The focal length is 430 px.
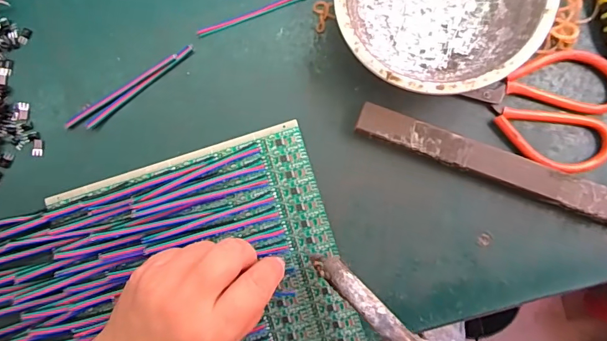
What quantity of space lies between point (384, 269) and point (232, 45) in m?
0.195

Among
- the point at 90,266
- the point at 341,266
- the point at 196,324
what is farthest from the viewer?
the point at 90,266

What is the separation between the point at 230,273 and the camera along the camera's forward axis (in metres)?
0.246

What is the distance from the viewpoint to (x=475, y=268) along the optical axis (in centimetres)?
31.1

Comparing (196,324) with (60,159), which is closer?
(196,324)

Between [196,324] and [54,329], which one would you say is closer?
[196,324]

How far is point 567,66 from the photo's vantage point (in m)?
0.311

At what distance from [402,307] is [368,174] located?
9.5 centimetres

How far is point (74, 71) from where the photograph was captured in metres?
0.302

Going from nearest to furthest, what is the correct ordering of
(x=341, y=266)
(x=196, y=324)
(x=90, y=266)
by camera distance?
(x=196, y=324) < (x=341, y=266) < (x=90, y=266)

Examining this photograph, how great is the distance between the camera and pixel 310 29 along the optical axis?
308mm

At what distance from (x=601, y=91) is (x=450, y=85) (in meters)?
0.119

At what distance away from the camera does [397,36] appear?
30.5 centimetres

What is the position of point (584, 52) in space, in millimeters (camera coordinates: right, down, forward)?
(186, -80, 305)

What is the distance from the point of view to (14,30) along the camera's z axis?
0.988 feet

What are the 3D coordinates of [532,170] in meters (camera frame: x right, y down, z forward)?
(0.147, -0.001, 0.296)

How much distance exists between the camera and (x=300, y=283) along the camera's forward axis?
0.304 metres

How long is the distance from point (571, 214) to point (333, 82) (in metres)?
0.183

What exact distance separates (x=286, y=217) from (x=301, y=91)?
0.091 metres

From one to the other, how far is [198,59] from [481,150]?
20.6cm

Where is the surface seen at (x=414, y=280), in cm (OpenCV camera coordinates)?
(7.6, 7.6, 31.0)

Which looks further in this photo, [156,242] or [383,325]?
[156,242]

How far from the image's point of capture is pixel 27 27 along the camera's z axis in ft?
0.989
